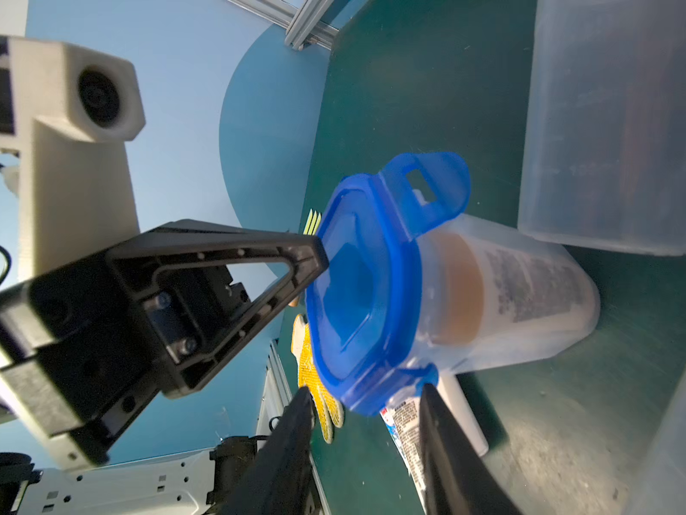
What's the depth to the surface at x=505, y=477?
approximately 19.9 cm
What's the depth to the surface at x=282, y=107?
approximately 64.6 cm
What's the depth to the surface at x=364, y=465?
approximately 35.0 cm
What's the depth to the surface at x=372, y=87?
approximately 43.1 cm
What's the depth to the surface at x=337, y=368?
approximately 12.3 cm
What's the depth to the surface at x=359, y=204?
approximately 11.9 cm
